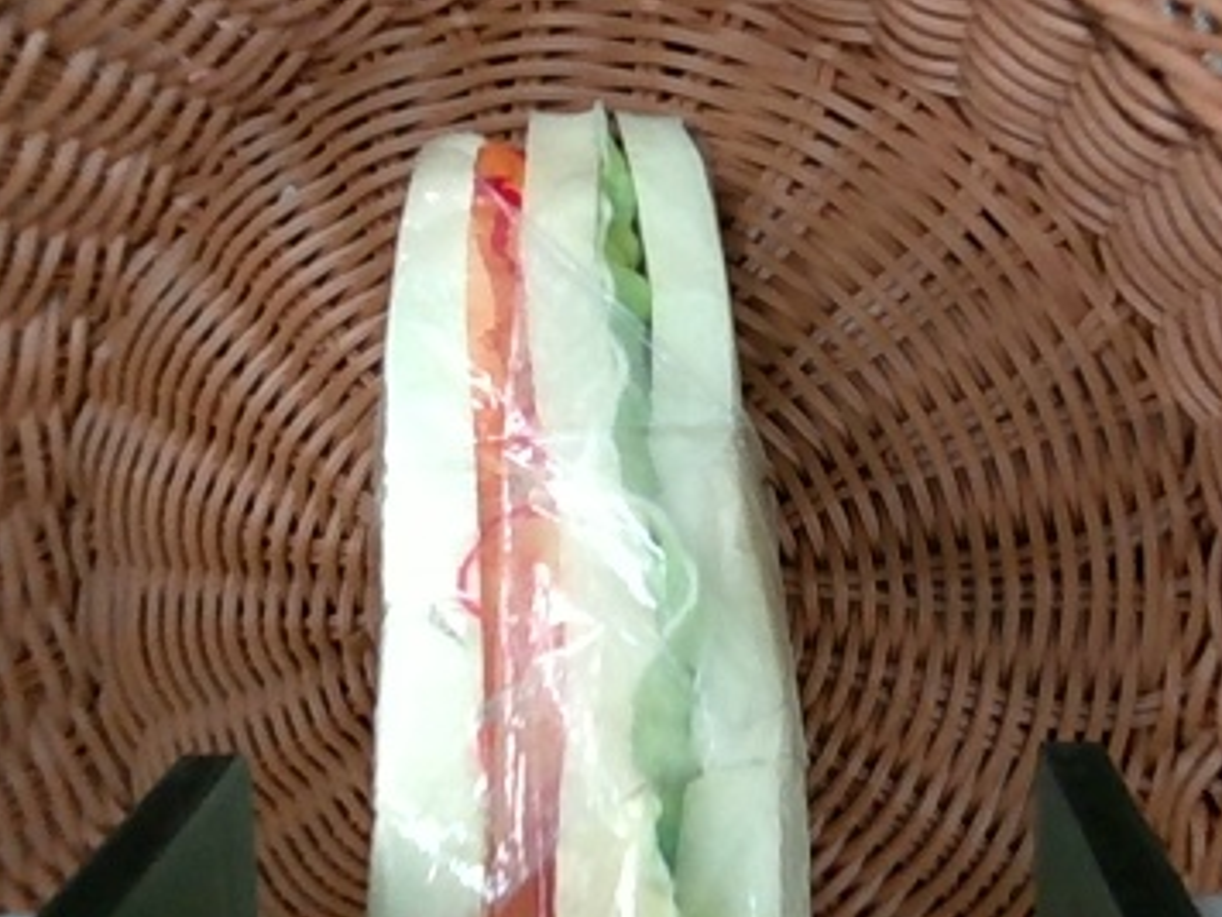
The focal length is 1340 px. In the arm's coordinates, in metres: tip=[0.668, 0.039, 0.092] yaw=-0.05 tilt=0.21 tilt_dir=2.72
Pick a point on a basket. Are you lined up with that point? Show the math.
Basket: at (1117, 400)
Where the gripper would land: (635, 707)
Offset right in the picture ≈ 0.064 m
Offset up in the picture ≈ 0.025 m
Picture right, in the arm's axes = (cos(yaw), sin(yaw)) = (cos(-0.05), sin(-0.05)) = (0.999, -0.050)
Picture up, in the arm's axes = (-sin(yaw), cos(yaw)) = (0.050, 0.999)
Move = offset right × picture right + offset up × picture up = 0.064 × (0.999, -0.050) + 0.025 × (0.050, 0.999) = (0.065, 0.022) m
New position = tip + move = (0.668, 0.039) + (0.065, 0.022) = (0.733, 0.061) m
Distance to move = √(0.065² + 0.022²) = 0.069 m
Lined up (within 0.02 m)? 0.069 ≥ 0.02, so no
